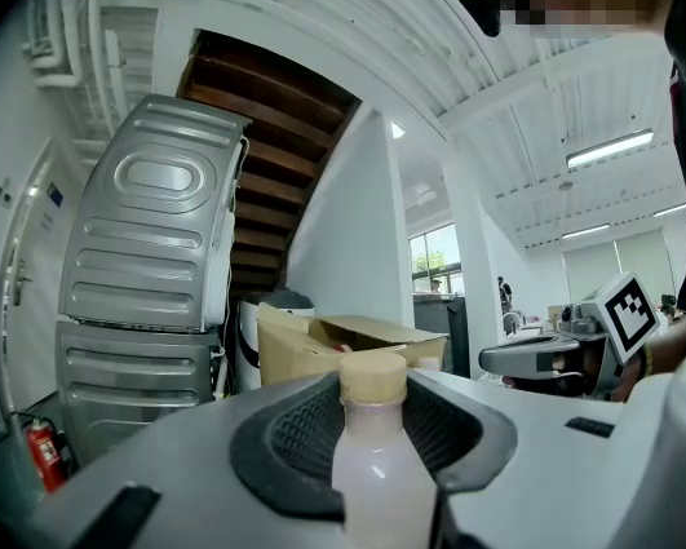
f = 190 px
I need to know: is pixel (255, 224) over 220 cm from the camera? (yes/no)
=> no
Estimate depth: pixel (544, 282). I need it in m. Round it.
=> ~3.85 m
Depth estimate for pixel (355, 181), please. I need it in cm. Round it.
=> ~136 cm
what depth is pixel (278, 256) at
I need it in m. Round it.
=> ~2.15 m
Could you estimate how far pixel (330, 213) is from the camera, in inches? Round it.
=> ~64 in
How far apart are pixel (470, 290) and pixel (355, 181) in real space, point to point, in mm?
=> ~1237 mm
